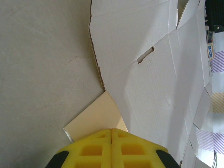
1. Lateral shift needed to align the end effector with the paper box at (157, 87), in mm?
60 mm right.
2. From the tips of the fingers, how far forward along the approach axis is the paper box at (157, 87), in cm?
8.6 cm.
